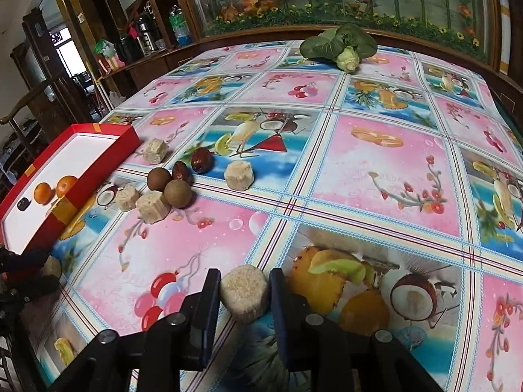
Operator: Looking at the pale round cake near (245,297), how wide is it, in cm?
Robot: 2.5
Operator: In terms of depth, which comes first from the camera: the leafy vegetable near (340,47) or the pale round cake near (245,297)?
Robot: pale round cake
